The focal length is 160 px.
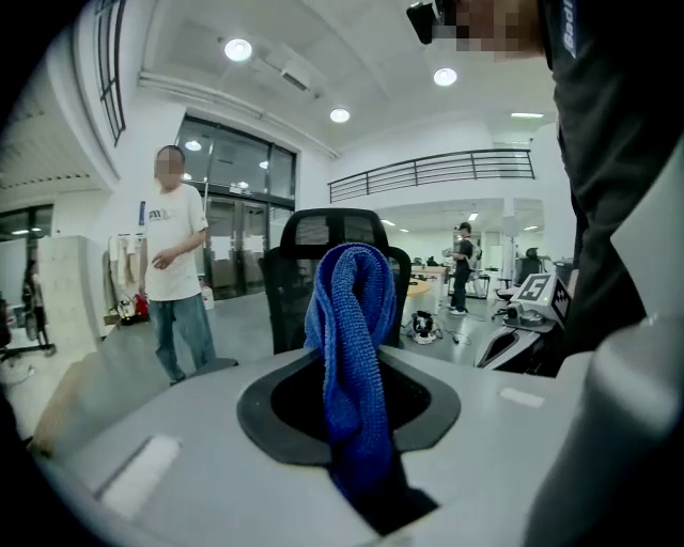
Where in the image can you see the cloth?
[350, 321]

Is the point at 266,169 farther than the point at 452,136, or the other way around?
the point at 266,169

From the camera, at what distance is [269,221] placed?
4.155 metres

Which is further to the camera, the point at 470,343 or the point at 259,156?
the point at 259,156

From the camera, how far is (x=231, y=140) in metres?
2.916

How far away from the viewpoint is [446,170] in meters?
3.190

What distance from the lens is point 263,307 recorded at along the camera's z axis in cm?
292.4

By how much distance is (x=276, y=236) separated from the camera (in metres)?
4.360

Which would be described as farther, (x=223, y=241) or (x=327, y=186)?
(x=327, y=186)

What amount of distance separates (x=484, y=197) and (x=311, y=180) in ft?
15.691

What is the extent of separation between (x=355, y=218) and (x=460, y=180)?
4.109 metres

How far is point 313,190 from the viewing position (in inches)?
191.53

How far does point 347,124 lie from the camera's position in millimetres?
4131

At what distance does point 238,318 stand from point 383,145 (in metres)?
5.619

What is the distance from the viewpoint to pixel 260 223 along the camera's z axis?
3.933m

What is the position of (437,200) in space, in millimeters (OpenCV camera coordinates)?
(2235, -1628, 3382)

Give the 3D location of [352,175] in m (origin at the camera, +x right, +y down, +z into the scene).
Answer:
(0.247, -2.951, 4.720)

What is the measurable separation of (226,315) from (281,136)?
473.9 cm
